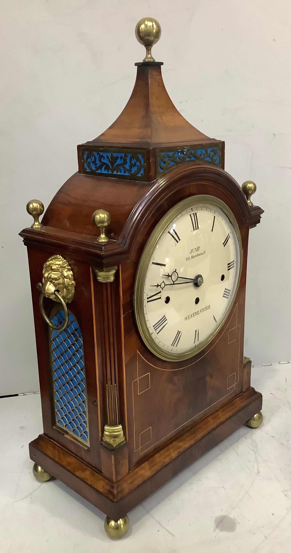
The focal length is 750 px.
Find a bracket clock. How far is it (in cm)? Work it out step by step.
Location: (140, 305)
Edges: (117, 537), (155, 22)
Span in the image = sqrt((155 - 117)^2 + (537 - 22)^2) = 516 px
Actual span: about 59.5 cm
Distance = focal length * actual span / span in the image = 750 * 59.5 / 516 = 86.5 cm
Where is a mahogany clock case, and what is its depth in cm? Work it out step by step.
Location: (117, 344)
Edges: (131, 181), (139, 501)
Span in the image = sqrt((139 - 131)^2 + (501 - 181)^2) = 320 px
Actual span: about 37.1 cm
Distance = focal length * actual span / span in the image = 750 * 37.1 / 320 = 87.0 cm
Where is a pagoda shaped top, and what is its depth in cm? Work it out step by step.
Location: (147, 128)
Edges: (135, 179), (157, 22)
Span in the image = sqrt((157 - 135)^2 + (179 - 22)^2) = 159 px
Actual span: about 18.1 cm
Distance = focal length * actual span / span in the image = 750 * 18.1 / 159 = 85.4 cm
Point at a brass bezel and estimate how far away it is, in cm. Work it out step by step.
Location: (144, 268)
Edges: (154, 353), (199, 194)
Span in the image = sqrt((199 - 154)^2 + (353 - 194)^2) = 165 px
Actual span: about 18.3 cm
Distance = focal length * actual span / span in the image = 750 * 18.3 / 165 = 83.2 cm
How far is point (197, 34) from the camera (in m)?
1.09
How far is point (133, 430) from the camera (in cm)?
86.9
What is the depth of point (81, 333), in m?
0.85
